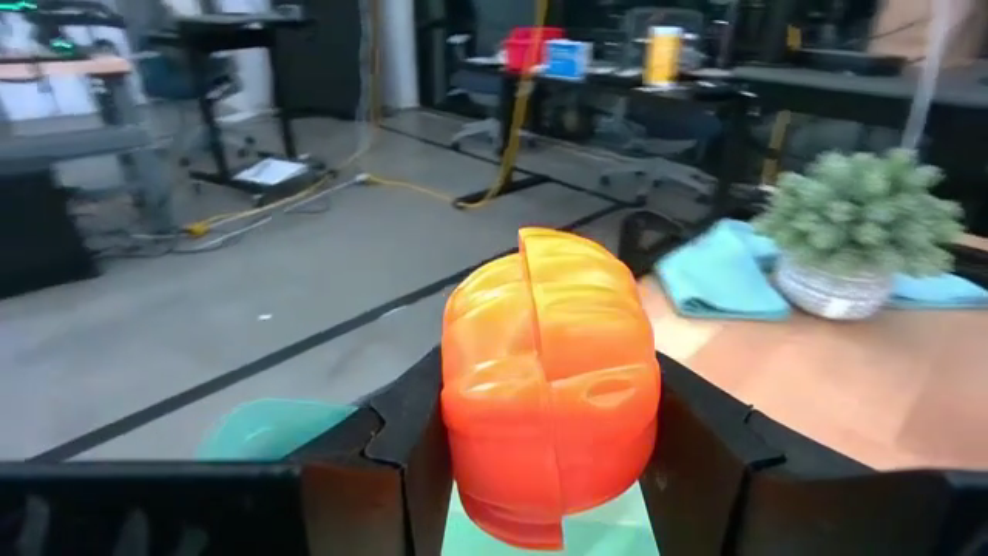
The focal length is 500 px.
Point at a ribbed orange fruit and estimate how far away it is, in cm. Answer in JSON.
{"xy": [550, 405], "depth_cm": 7.5}
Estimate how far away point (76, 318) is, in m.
1.94
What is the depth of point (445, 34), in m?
4.26
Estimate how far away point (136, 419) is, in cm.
149.3
